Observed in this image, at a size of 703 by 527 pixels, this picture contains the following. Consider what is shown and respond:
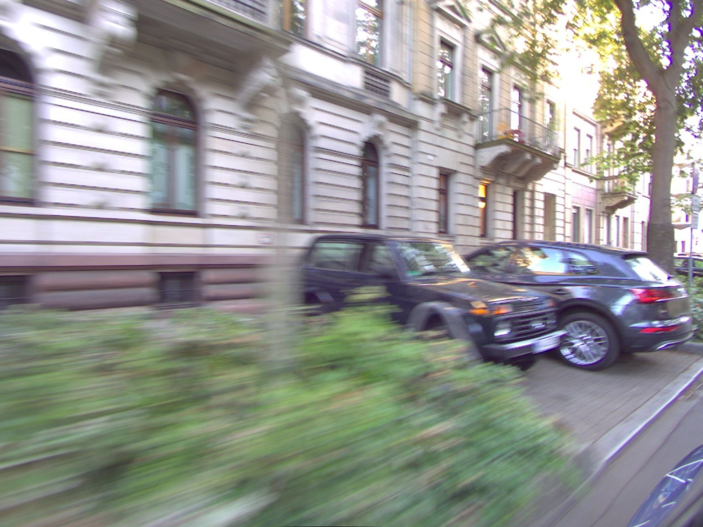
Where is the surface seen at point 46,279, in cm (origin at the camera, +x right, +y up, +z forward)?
(-441, -23, 611)

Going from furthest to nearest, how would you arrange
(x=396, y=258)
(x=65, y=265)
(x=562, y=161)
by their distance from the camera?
(x=562, y=161) > (x=65, y=265) > (x=396, y=258)

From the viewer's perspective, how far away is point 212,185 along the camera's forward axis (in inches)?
313

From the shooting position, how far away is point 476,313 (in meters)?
4.40

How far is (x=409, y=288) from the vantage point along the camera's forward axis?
16.4ft

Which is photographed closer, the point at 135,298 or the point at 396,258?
the point at 396,258

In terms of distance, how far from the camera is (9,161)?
6.26 m

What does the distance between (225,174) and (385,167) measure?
4838 millimetres

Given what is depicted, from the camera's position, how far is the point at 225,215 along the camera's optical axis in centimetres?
819

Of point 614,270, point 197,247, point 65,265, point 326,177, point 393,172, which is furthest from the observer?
point 393,172

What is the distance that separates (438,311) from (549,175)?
51.1 ft

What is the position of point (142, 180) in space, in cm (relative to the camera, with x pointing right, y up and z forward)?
(-346, 132, 703)

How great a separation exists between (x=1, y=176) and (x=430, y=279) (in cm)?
639

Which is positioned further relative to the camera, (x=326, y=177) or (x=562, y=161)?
(x=562, y=161)

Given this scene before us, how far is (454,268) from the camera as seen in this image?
555cm

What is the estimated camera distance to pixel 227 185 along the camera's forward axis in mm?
8192

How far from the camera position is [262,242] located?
8.75 metres

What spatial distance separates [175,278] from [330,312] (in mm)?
3506

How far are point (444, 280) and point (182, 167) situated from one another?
5.87 metres

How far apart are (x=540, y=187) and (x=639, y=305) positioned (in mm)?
13037

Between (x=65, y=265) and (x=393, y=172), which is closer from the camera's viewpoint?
(x=65, y=265)

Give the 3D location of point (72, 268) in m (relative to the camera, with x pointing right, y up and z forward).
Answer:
(-4.22, -0.08, 6.38)

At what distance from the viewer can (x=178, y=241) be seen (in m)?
7.60
